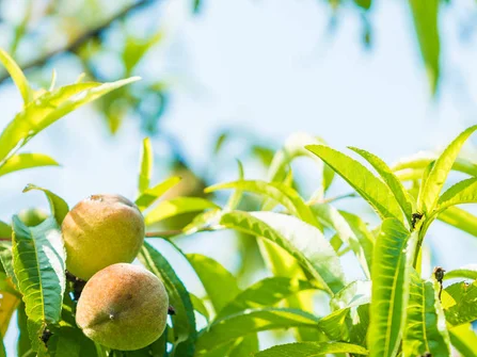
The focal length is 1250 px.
closest to lens, the unripe peach at (123, 307) or the sunlit leaf at (387, 299):
the sunlit leaf
point (137, 338)/point (326, 216) farther from lens:
point (326, 216)
point (126, 278)/point (300, 282) closer to camera:
point (126, 278)
the unripe peach at (123, 307) / the sunlit leaf at (387, 299) distance:
17.9 centimetres
